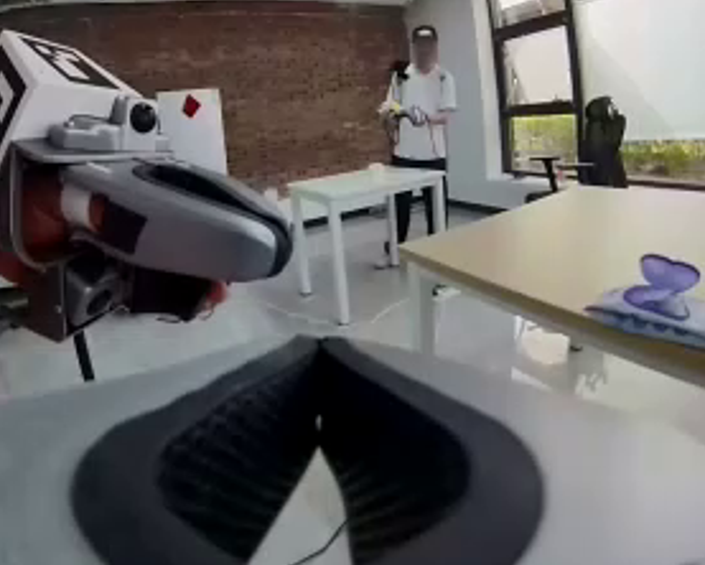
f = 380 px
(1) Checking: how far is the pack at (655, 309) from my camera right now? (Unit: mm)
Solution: 601 millimeters.
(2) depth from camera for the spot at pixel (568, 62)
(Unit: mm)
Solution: Looks like 3139 millimeters.
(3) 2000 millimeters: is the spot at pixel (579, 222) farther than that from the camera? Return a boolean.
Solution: false
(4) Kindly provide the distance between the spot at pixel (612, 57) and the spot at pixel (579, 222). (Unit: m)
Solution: I get 2.932 meters.
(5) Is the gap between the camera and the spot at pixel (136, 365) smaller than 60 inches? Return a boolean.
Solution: false
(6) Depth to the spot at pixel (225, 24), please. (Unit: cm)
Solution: I'd estimate 329.3 centimeters.
